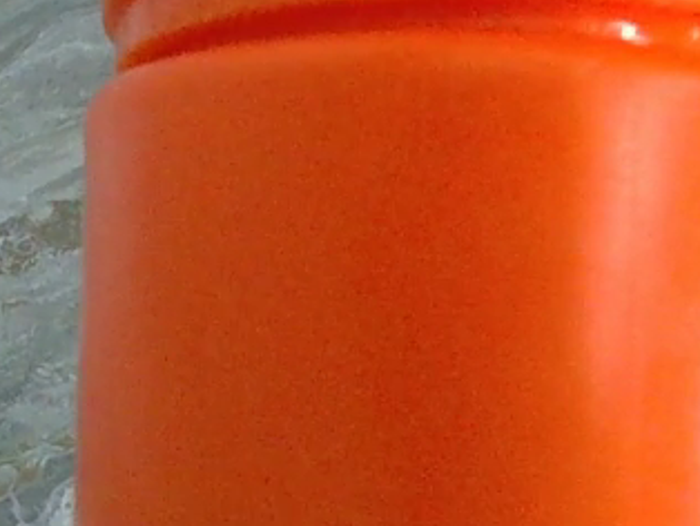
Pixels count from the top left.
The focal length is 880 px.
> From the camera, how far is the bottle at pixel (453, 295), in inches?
1.8 in
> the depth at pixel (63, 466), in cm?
30.3 cm
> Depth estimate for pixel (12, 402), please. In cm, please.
31.7 cm
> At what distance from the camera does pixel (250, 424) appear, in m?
0.050 m
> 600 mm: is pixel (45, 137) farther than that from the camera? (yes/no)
no
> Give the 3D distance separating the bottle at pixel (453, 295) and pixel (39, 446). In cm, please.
29.0 cm
